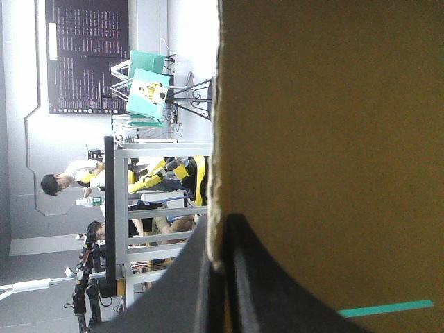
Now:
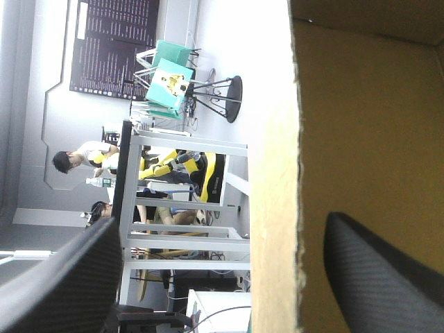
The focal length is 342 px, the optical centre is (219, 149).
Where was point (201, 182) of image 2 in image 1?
[194, 187]
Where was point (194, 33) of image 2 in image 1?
[167, 40]
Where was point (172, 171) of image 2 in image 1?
[163, 179]
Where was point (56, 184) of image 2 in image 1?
[48, 209]
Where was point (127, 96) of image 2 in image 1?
[108, 110]
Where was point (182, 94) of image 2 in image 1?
[162, 102]
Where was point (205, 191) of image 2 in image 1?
[198, 195]
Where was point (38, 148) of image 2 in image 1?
[25, 176]
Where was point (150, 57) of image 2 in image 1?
[126, 69]
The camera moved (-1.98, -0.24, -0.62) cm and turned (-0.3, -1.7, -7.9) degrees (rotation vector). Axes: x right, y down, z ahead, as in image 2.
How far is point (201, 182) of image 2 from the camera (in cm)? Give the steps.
Same point in image 1: (194, 187)
Lens distortion: small
With the camera's turn undone = (194, 187) rotated by (0.3, 1.7, 7.9) degrees = (199, 182)
Shift in x = 199 − 201 = -2 px, too small to triangulate
Depth by eye ≈ 361.6 cm
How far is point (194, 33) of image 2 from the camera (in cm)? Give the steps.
Same point in image 1: (167, 40)
Lens distortion: small
With the camera's turn undone = (167, 40) rotated by (0.3, 1.7, 7.9) degrees = (193, 33)
Shift in x = 193 − 194 = -1 px, too small to triangulate
Depth by eye ≈ 568.9 cm
